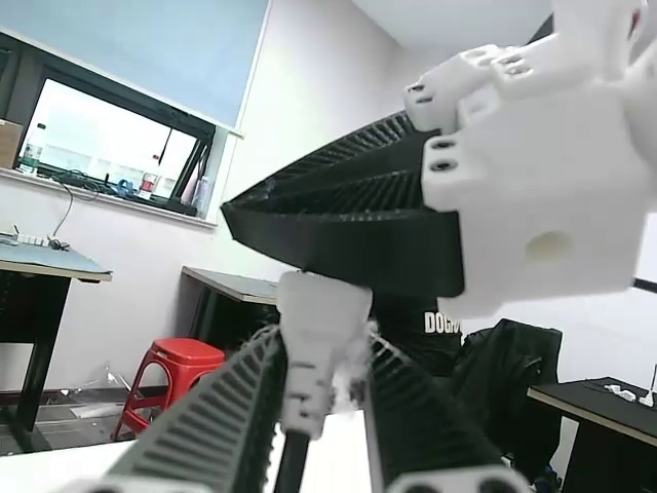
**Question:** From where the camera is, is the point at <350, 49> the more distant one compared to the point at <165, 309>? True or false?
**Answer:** true

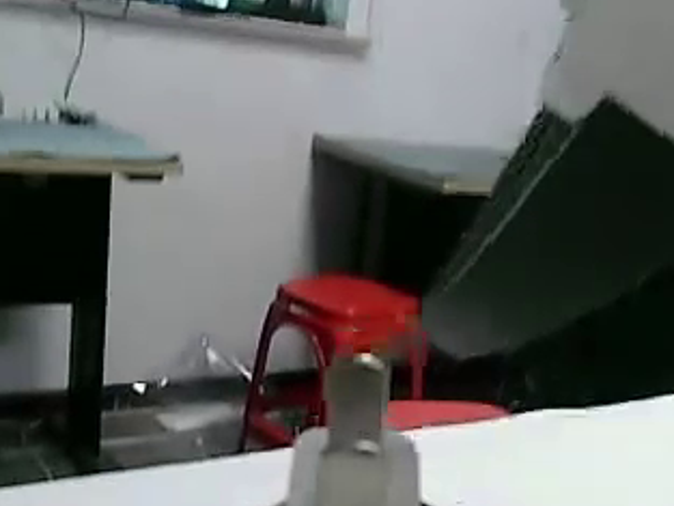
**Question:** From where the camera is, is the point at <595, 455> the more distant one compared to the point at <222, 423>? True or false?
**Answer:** false

